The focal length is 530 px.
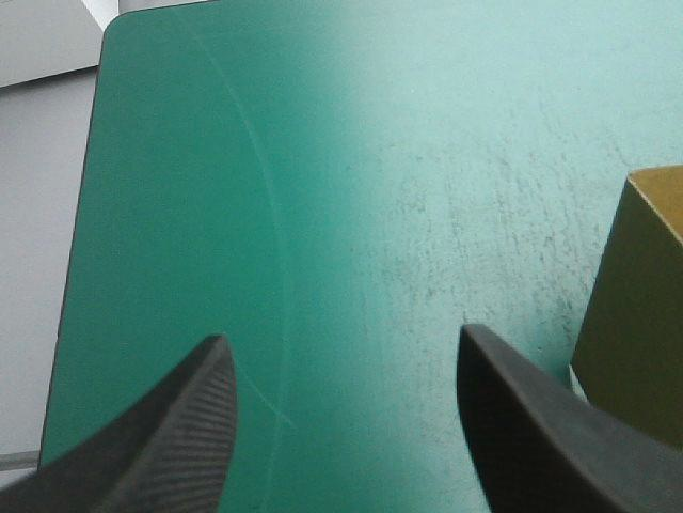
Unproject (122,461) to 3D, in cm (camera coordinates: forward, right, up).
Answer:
(7.2, -2.9, -3.1)

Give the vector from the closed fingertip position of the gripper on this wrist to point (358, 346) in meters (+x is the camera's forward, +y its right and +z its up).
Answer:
(0.304, 0.015, -0.062)

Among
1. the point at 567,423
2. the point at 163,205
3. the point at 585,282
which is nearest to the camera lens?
the point at 567,423

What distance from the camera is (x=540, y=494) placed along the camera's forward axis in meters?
0.077

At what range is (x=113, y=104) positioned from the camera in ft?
1.807

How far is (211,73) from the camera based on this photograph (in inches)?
21.81

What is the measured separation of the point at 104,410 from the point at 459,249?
318 mm

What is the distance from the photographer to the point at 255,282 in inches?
17.93

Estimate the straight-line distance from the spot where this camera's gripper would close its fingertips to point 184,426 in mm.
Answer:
42

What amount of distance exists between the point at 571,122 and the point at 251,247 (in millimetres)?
311

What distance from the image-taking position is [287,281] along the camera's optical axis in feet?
1.483

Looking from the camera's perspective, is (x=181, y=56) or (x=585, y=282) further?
(x=181, y=56)

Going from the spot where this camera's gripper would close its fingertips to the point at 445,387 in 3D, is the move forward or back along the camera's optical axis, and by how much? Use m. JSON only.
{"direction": "forward", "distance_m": 0.284}

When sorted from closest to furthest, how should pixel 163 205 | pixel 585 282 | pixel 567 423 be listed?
pixel 567 423
pixel 585 282
pixel 163 205

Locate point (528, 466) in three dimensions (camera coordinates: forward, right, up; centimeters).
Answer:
(8.1, 2.9, -3.6)

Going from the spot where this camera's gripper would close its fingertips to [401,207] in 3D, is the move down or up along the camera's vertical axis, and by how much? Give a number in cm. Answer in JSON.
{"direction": "up", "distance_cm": 5.2}

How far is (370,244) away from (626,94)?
0.274 m

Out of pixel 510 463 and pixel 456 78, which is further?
pixel 456 78

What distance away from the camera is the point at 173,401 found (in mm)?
88

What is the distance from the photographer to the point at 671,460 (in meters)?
0.067

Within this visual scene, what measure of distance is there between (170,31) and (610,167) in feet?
1.533

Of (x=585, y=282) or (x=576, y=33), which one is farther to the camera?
(x=576, y=33)

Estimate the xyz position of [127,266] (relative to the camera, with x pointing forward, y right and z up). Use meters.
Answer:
(0.475, -0.188, -0.033)

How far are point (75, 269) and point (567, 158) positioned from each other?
45.0 centimetres

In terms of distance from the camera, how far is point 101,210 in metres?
0.501

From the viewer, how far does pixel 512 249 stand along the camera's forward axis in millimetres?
441

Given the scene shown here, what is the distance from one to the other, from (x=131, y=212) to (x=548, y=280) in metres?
0.373
